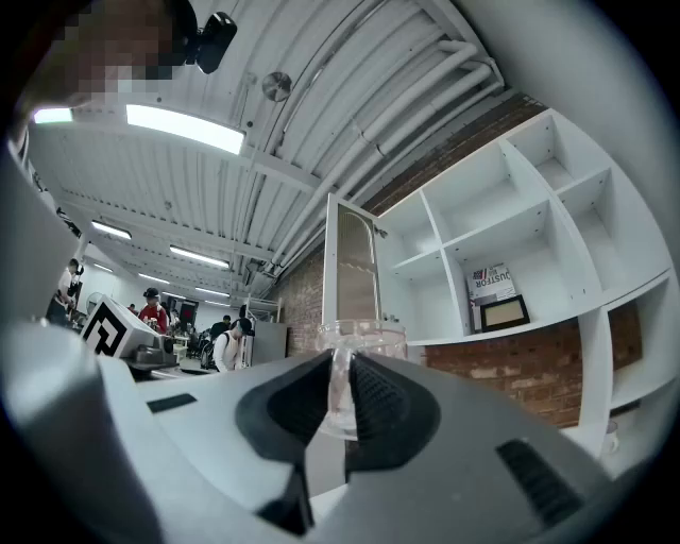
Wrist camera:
Who is nearer to the camera, pixel (207, 224) or pixel (344, 257)?
1) pixel (207, 224)
2) pixel (344, 257)
Answer: 2
Tell me the depth offset from pixel (299, 336) to pixel (267, 273).
1) 1.12m
2) 3.65m
3) 2.02m
Answer: 1
If I'm looking through this camera, how far away is pixel (235, 291)?
1) 2.08m
2) 3.89m
3) 1.11m
4) 7.30m
Answer: 2
Please tell me the depth of pixel (404, 145) as seen from the camera.
1) 0.99m
2) 2.09m
Answer: 1
What's the distance to pixel (274, 340) from the camera position?
1) 4.51m
2) 2.20m
Answer: 2
